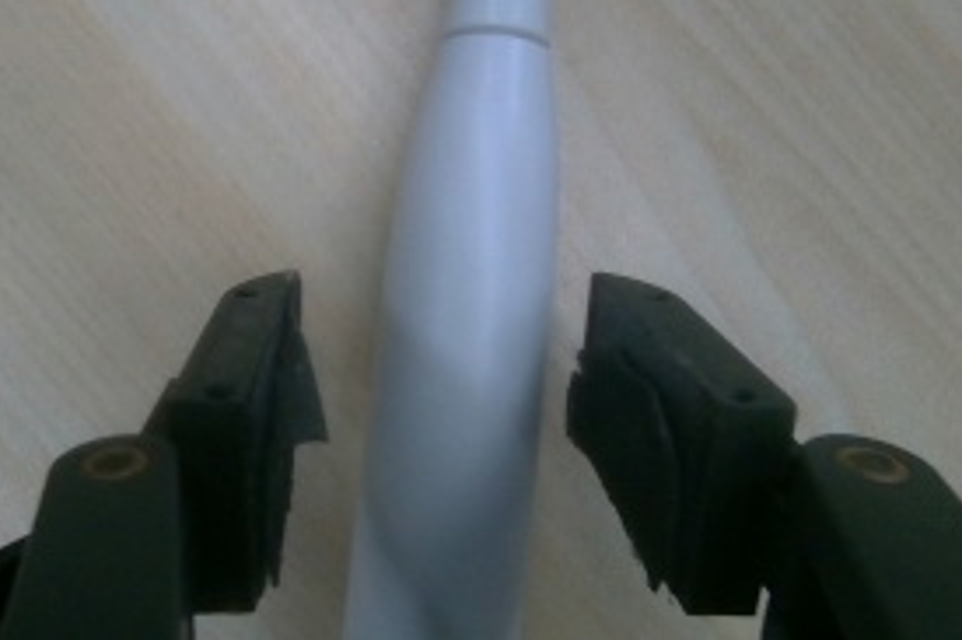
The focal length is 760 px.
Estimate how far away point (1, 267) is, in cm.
12.4
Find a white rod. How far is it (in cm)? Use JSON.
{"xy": [470, 267], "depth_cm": 11.0}
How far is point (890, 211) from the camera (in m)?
0.127
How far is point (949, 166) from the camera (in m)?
0.128
